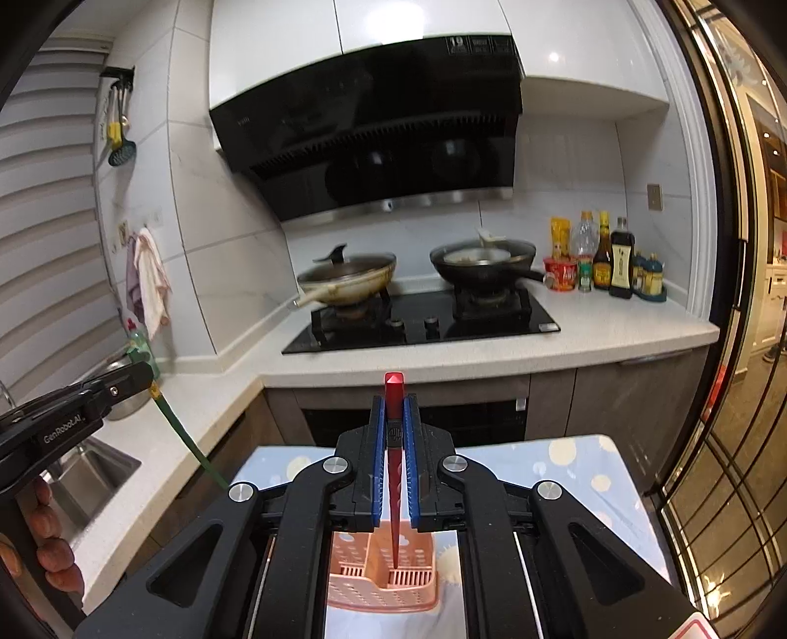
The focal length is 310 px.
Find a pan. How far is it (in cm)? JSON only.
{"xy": [340, 280], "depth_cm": 82.4}
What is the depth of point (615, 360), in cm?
58.1
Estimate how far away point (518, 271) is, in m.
0.658
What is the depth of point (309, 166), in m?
0.901
